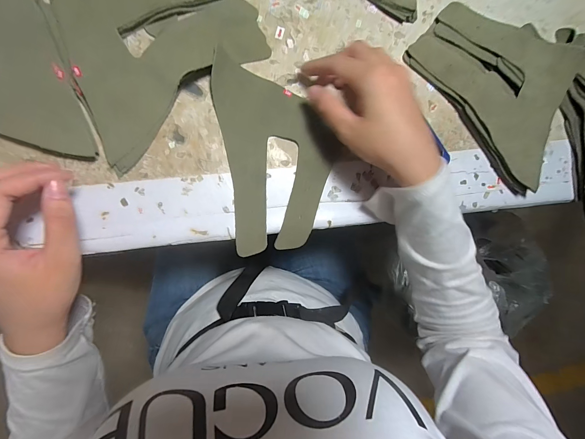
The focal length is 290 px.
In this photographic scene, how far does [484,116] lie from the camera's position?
0.955ft

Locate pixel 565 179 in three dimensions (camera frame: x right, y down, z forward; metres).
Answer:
(0.311, -0.046, 0.328)

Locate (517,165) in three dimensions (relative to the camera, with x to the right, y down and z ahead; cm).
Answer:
(23.2, -5.6, 29.7)

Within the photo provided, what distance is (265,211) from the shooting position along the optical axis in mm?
282

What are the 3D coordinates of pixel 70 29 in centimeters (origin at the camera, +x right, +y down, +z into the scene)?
(-18.0, -15.5, 24.4)

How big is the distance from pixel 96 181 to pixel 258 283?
0.209 m

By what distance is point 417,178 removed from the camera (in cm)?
21.7

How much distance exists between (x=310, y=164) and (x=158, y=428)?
229 millimetres

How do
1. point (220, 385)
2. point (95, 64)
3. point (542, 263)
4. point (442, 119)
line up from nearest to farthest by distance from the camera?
point (220, 385) → point (95, 64) → point (442, 119) → point (542, 263)

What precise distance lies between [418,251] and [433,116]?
14.6 cm

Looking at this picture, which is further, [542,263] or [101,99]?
[542,263]

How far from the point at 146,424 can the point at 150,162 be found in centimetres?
19.8

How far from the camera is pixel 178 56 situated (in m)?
0.248

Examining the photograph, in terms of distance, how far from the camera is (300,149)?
285 millimetres

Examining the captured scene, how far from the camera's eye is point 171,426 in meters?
0.172

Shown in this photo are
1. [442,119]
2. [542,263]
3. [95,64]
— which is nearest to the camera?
[95,64]

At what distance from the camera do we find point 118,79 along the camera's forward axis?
0.245 metres

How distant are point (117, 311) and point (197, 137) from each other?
3.476ft

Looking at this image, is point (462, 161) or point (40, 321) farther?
point (462, 161)

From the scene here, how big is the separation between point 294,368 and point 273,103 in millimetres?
228

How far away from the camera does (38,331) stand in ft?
0.694

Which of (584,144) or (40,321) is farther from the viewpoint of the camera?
(584,144)

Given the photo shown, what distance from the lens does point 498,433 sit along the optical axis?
203mm
